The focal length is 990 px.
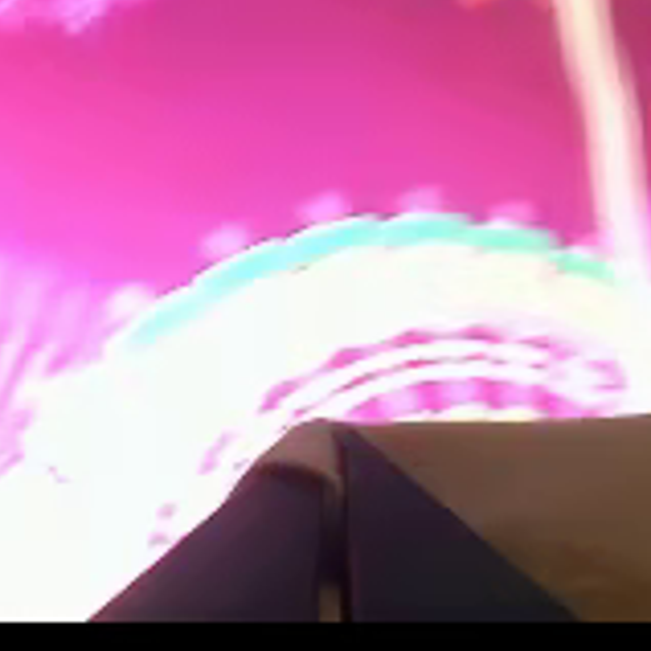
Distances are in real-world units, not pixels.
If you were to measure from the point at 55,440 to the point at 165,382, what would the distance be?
0.06 m

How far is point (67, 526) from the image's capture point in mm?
479

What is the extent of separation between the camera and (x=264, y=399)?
0.53m

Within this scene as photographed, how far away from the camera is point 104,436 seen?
1.626ft

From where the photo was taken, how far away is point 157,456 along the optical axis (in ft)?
1.65

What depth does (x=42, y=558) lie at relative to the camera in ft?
1.54

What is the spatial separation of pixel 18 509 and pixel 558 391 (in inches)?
12.50

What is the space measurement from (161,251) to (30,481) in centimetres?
13.5

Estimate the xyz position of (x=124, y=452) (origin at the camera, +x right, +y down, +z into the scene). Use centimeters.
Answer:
(-10.1, 6.4, 49.7)

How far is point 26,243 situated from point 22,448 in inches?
4.04

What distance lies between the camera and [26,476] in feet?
1.56

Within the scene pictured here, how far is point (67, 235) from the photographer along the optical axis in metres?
0.51

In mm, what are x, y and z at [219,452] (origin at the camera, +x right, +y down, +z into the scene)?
(-56, 66, 517)

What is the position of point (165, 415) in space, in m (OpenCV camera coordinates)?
(-0.082, 0.047, 0.510)

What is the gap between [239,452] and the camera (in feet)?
1.71

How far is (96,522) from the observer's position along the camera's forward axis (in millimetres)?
484
